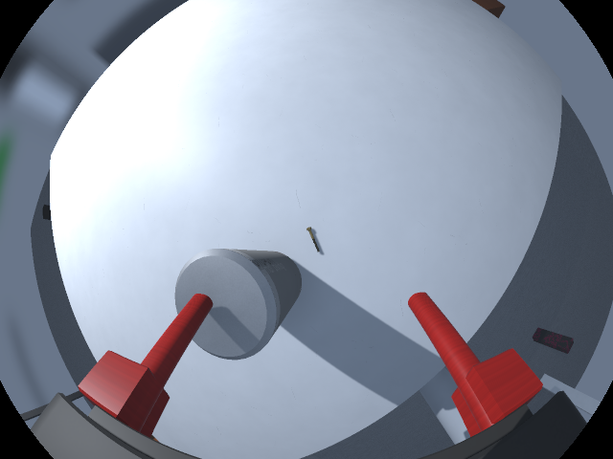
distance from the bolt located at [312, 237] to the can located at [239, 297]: 128mm
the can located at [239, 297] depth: 101mm
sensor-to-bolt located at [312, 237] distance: 220mm
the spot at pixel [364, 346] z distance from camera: 205mm
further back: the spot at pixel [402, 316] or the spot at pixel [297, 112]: The spot at pixel [297, 112]
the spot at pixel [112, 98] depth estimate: 312mm
